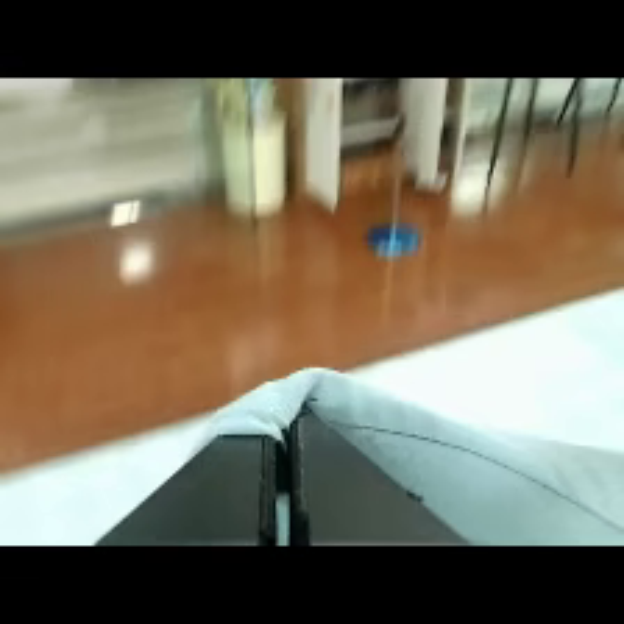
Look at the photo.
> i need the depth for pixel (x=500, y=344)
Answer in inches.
43.7in
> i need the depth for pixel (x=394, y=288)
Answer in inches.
67.6in
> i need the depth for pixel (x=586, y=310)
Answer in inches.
46.4in
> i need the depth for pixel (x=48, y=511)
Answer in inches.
33.7in
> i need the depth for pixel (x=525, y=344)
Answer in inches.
43.6in
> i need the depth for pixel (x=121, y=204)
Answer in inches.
83.5in
